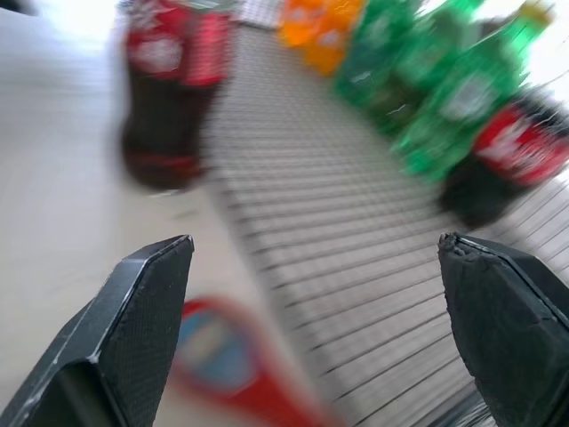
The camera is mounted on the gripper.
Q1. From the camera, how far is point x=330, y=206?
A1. Depth: 10.8 in.

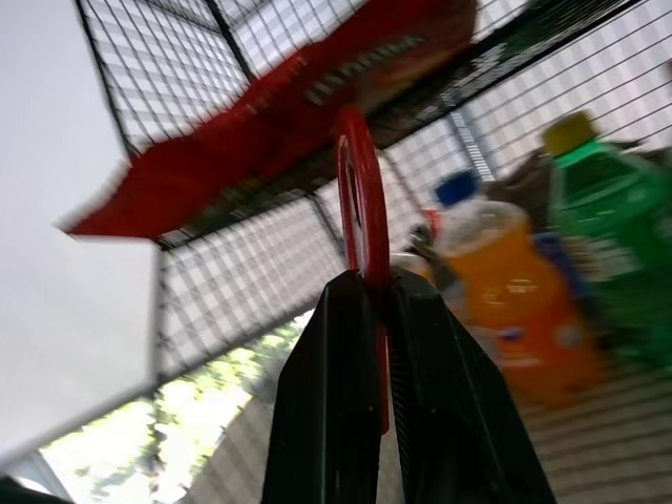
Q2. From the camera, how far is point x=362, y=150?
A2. Depth: 3.6 in.

